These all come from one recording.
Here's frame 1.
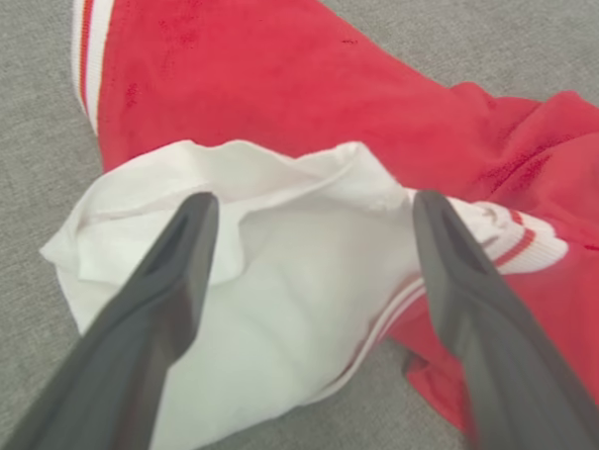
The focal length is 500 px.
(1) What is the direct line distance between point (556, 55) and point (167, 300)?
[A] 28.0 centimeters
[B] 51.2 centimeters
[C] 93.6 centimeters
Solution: A
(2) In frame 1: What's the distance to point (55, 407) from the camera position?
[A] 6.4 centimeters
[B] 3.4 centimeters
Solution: A
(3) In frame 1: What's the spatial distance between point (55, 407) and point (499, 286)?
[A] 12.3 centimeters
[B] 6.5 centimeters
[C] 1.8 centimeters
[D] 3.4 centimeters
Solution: B
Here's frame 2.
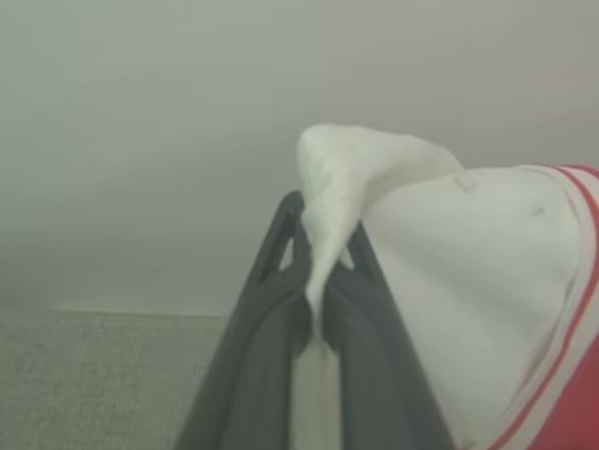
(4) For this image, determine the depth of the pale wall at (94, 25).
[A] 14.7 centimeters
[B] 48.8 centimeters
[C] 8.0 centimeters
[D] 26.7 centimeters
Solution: D
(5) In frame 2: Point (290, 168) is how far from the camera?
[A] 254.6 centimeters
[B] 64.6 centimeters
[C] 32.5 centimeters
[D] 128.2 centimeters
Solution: C
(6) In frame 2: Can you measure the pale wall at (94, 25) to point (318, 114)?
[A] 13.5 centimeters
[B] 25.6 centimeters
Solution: A
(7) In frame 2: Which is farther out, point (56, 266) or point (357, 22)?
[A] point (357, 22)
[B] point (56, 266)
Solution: B
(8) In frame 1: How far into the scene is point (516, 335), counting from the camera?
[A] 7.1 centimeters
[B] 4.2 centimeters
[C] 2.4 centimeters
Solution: A
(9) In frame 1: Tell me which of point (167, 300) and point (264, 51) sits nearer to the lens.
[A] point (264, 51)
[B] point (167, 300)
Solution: B
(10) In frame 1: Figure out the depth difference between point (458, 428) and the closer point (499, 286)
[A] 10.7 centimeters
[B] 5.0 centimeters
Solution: A
